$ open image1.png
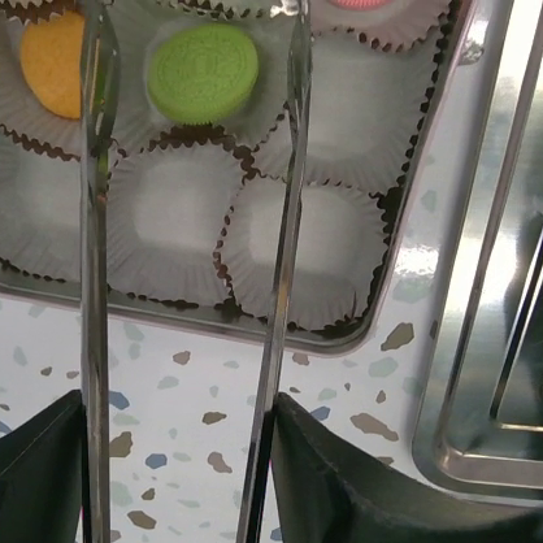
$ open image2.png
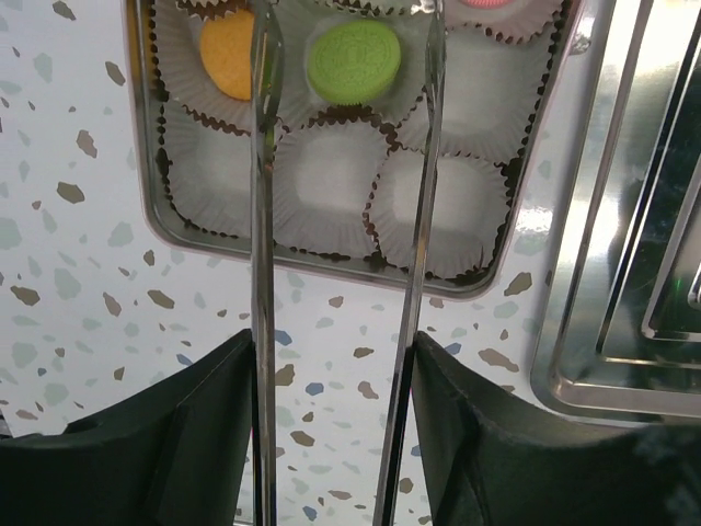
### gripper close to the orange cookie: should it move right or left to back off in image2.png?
right

